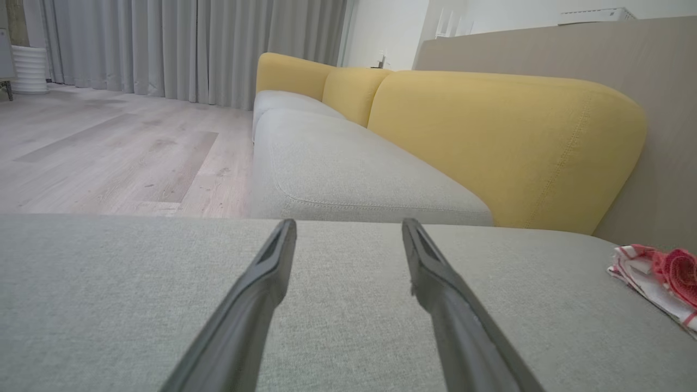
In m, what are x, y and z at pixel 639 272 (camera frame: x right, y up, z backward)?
(0.365, -0.081, -0.314)

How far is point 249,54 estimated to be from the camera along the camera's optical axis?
2.93m

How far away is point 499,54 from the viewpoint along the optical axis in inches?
42.61

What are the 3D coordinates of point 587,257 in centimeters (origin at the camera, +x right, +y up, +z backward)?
(37.2, -7.6, -40.0)

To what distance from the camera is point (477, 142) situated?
0.78m

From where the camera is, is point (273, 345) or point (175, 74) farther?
point (175, 74)

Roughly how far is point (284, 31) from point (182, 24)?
1.03 metres

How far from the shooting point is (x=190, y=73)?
2.83 meters

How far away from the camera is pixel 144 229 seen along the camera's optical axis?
25.8 cm

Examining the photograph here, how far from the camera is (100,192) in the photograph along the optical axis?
0.95 meters

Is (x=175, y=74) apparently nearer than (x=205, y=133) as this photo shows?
No

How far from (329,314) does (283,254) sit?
0.12m

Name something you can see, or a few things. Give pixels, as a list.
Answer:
- garment [661, 277]

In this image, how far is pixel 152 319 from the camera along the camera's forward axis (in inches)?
6.44

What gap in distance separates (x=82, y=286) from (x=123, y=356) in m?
0.08

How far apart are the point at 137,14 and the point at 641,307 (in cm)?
381.0

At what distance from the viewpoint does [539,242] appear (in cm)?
42.4

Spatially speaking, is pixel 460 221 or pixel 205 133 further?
pixel 205 133
